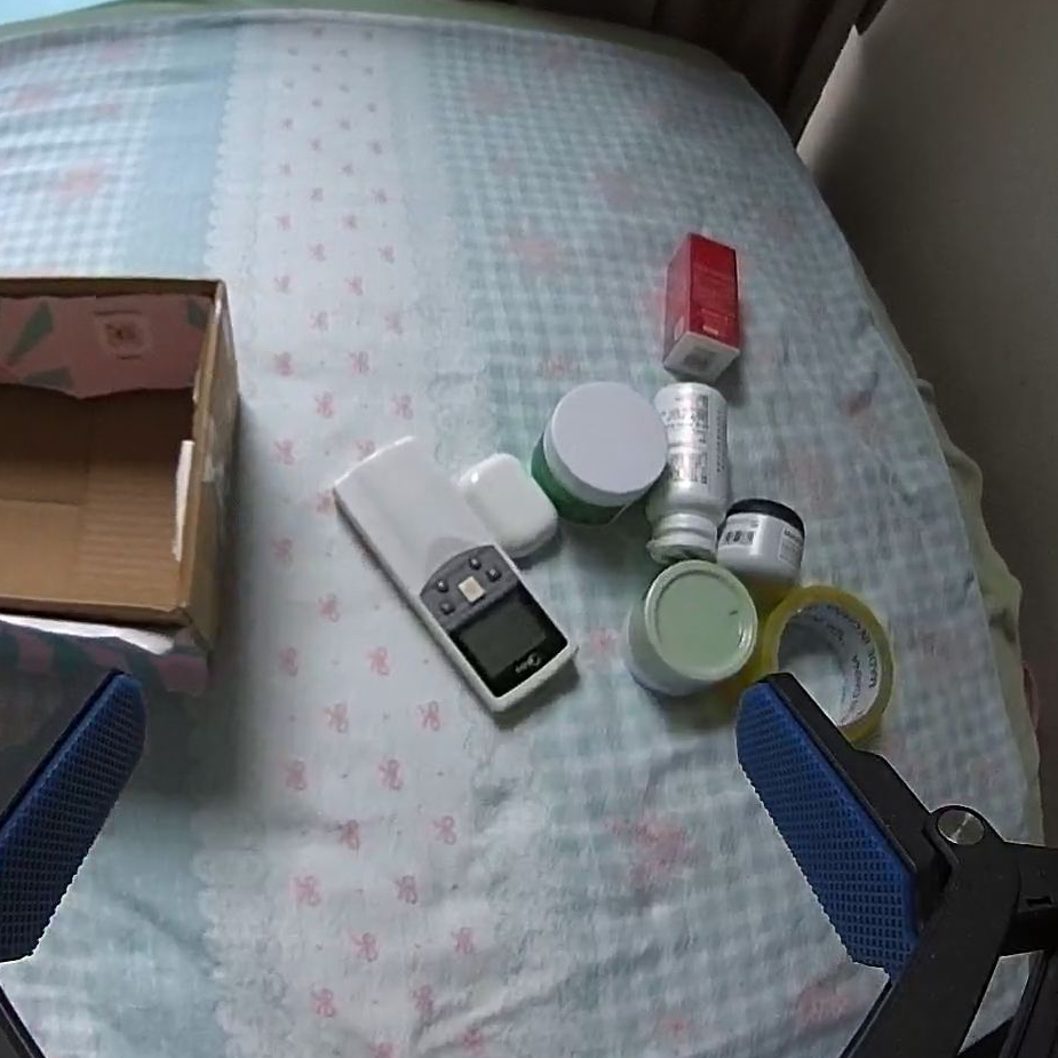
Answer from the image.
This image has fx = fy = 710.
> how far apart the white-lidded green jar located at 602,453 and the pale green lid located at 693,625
about 10.8 cm
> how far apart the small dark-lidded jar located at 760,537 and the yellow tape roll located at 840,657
about 11.3 cm
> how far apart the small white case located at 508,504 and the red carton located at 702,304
about 20.7 cm
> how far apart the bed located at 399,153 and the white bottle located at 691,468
about 34.5 cm
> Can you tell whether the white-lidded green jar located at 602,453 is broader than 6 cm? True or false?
true
